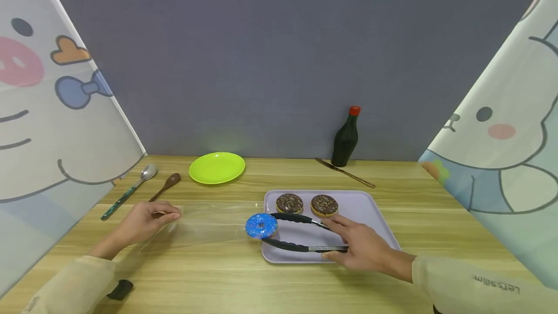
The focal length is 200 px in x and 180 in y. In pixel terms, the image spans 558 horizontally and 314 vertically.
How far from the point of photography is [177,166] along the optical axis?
25.87 inches

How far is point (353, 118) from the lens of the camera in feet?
1.950

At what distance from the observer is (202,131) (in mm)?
841

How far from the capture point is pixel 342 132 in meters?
0.628

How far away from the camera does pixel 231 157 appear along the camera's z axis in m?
0.627

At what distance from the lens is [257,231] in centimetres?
40.0

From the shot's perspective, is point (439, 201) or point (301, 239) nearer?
point (301, 239)

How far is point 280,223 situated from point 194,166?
326mm

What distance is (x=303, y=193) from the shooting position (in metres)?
0.564

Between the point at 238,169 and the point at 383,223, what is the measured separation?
43.1 cm

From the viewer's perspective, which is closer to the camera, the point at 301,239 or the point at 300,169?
the point at 301,239

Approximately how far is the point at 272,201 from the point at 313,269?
197 mm

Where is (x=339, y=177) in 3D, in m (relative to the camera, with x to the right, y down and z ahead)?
(0.188, 0.074, 0.634)

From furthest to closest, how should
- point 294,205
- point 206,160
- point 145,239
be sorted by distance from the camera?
point 206,160
point 294,205
point 145,239

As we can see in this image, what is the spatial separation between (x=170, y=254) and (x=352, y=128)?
0.592 metres

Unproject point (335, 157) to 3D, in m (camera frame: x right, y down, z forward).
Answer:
(0.189, 0.001, 0.679)

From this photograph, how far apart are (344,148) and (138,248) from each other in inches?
24.12

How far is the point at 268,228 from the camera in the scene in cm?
40.8

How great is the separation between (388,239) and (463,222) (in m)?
0.238

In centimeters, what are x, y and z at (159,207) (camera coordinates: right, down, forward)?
(-24.6, 11.3, 40.0)

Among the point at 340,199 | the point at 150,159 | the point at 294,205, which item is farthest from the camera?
the point at 150,159

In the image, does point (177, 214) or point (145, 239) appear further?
point (177, 214)

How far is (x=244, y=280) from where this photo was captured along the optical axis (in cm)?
37.3
